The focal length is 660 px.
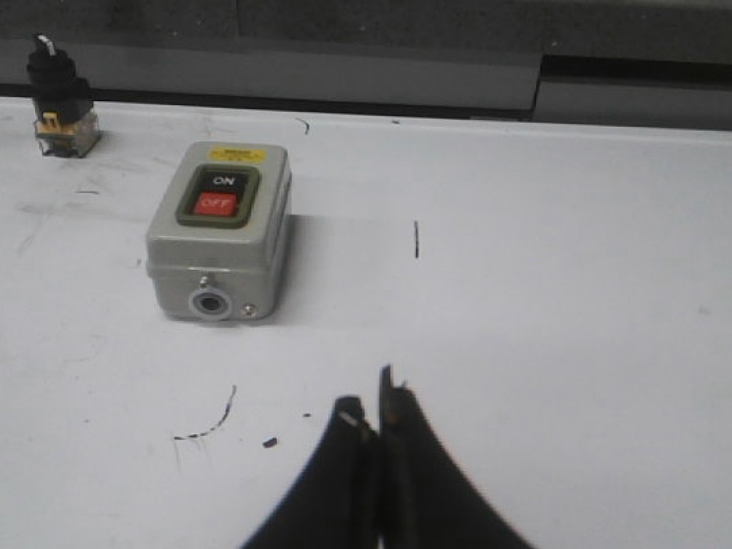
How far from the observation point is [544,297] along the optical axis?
35.7 cm

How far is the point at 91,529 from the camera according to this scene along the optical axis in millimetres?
245

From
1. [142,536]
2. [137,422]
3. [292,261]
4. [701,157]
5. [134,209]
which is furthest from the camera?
[701,157]

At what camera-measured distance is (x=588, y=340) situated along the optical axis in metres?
0.332

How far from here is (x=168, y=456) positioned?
0.270m

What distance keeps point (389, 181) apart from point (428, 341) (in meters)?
0.151

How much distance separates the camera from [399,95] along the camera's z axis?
1.687 ft

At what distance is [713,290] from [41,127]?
420mm

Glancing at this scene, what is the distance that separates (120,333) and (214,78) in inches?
10.19

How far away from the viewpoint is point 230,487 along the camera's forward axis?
0.261 meters

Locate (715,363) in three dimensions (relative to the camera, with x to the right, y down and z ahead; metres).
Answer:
(0.167, 0.043, 0.322)

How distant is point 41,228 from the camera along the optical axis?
38.6cm

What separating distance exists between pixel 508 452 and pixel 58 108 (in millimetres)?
347

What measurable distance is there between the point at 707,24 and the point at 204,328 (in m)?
0.389

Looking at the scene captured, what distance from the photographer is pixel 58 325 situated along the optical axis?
0.326 meters

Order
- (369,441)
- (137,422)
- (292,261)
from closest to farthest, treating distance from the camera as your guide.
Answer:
(369,441) → (137,422) → (292,261)

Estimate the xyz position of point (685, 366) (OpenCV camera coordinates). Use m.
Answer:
(0.152, 0.044, 0.320)

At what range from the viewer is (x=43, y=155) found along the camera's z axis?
0.449 meters

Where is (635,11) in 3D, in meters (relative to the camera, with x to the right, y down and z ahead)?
(0.182, -0.178, 0.451)

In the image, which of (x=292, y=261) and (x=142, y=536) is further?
(x=292, y=261)

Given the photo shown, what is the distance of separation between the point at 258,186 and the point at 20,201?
17.2 centimetres

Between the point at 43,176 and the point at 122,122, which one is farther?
the point at 122,122

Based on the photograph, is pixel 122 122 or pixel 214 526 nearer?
pixel 214 526
